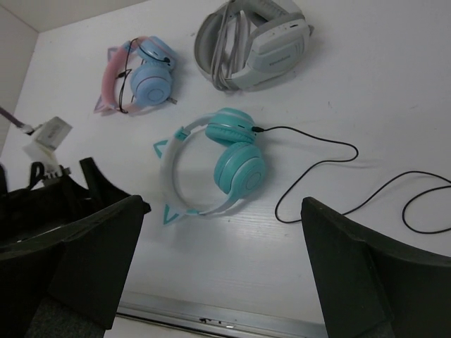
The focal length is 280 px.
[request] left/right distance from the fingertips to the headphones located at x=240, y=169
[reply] It comes to 1.8 centimetres to the right.
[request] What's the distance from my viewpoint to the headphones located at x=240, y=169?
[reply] Its depth is about 41.2 centimetres.
